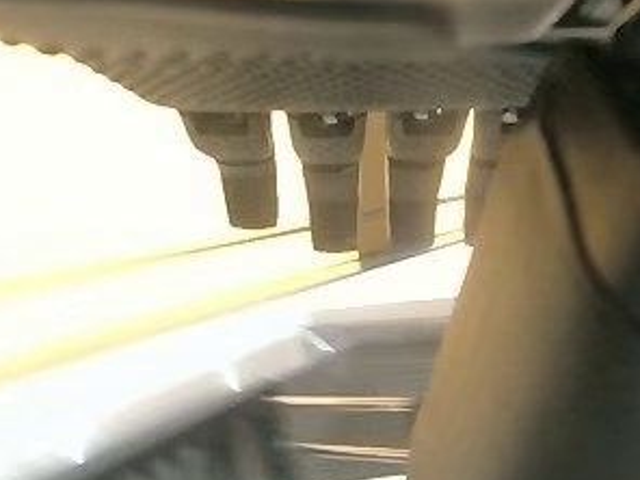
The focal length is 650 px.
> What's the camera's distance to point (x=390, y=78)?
70 mm.
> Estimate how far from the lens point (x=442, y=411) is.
75 mm.
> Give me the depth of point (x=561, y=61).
60 mm.
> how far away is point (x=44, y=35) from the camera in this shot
67 mm.
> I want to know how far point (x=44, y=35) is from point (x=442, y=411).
56 mm.
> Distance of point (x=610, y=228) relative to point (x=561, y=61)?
17 mm.
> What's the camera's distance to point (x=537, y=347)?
59 mm.
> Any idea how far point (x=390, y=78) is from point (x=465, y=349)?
30 mm.
